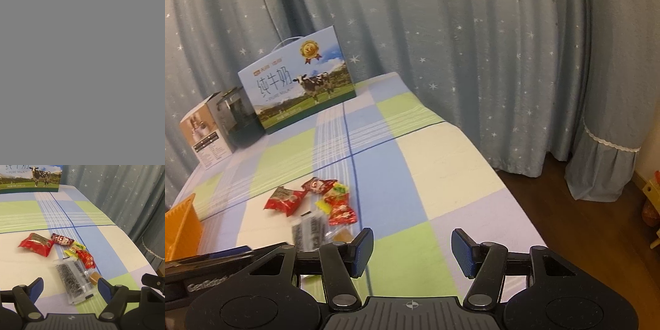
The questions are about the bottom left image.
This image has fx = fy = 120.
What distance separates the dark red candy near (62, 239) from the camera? 27.4 centimeters
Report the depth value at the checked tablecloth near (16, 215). 31.2 centimeters
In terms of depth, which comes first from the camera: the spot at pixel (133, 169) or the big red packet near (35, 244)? the big red packet near (35, 244)
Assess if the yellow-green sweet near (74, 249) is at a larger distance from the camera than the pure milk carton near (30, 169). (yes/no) no
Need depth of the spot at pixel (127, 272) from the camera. 27.8 centimeters
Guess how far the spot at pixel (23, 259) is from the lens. 22.1 centimeters
